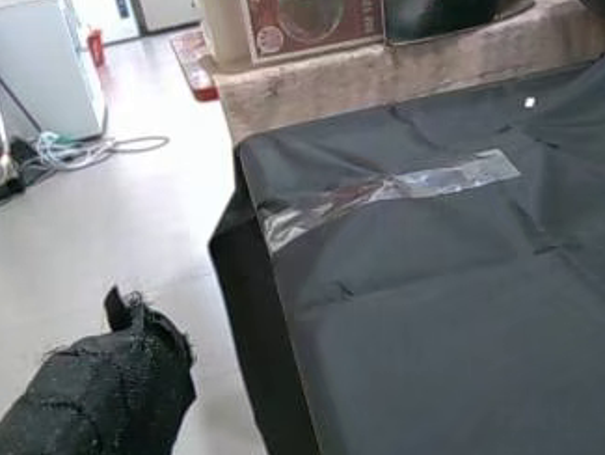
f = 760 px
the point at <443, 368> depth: 12.2 inches.
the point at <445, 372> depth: 12.0 inches.
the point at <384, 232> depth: 17.3 inches.
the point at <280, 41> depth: 38.9 inches.
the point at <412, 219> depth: 17.6 inches.
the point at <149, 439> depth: 3.6 inches.
